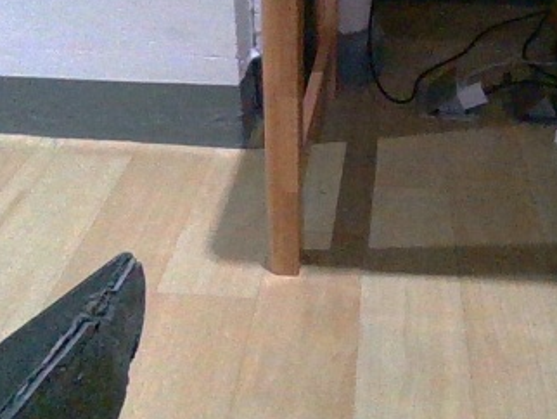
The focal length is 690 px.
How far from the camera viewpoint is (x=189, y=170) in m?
1.038

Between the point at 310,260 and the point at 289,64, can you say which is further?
the point at 310,260

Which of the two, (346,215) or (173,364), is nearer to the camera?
(173,364)

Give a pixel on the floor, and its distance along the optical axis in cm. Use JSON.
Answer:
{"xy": [460, 409], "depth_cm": 68.2}

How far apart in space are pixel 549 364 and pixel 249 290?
0.346 meters

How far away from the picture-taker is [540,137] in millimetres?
1084

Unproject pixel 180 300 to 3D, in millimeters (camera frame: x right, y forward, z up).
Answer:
(-111, 829, -103)

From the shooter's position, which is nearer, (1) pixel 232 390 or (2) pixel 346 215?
(1) pixel 232 390

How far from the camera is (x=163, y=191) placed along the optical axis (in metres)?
1.001

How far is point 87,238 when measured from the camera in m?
0.928

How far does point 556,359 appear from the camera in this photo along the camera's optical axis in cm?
72.5

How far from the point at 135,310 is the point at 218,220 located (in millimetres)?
845

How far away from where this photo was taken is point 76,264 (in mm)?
890

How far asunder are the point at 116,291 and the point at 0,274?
850 mm

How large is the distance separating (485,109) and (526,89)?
0.413 ft

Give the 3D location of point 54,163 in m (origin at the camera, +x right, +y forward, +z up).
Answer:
(-0.331, 1.068, 0.071)

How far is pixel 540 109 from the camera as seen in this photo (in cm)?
114.0

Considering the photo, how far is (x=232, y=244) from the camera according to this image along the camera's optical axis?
2.968 feet
